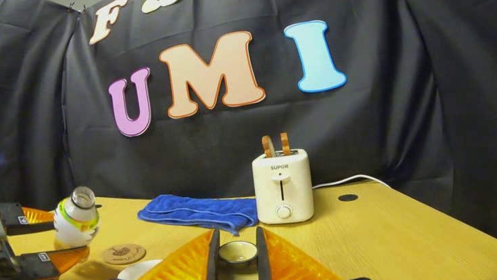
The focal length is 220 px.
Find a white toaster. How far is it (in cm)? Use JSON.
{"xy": [282, 185], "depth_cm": 42.8}
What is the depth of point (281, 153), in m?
0.58
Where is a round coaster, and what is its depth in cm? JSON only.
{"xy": [124, 254], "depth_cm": 31.7}
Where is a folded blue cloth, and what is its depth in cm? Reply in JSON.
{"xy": [199, 211], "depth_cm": 51.1}
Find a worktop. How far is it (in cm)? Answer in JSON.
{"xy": [401, 253], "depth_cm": 20.7}
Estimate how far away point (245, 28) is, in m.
0.79
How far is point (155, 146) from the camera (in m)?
0.86
